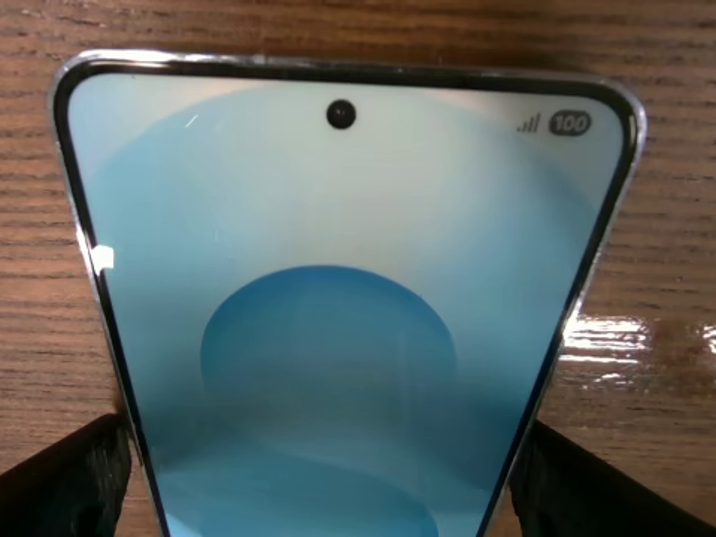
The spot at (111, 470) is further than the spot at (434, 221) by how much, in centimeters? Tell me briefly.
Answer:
By about 2.0 cm.
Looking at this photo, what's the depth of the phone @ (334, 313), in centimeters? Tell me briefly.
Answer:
That's 7.1 cm.
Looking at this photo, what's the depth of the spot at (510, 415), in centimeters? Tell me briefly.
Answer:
8.3 cm, roughly.
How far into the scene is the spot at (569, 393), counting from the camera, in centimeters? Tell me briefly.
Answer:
It's roughly 9.3 cm from the lens.
